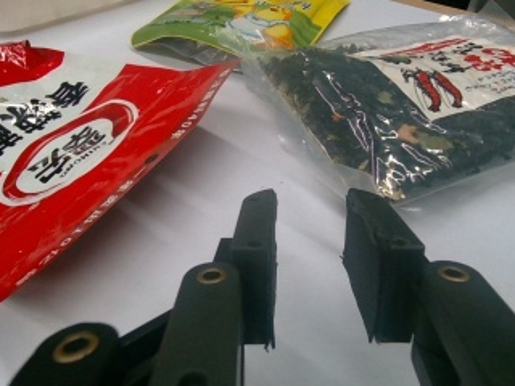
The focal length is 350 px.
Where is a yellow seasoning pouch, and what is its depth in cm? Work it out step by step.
Location: (272, 24)
Edges: (135, 32), (321, 32)
Apparent span = 321 - 135 = 186 px
Physical span ≈ 16.2 cm
Distance = focal length × physical span / apparent span = 350 × 16.2 / 186 = 30.5 cm
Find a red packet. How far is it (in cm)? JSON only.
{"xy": [61, 123], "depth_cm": 22.3}
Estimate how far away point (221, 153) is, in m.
0.210
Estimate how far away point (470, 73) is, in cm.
21.8
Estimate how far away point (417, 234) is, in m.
0.172
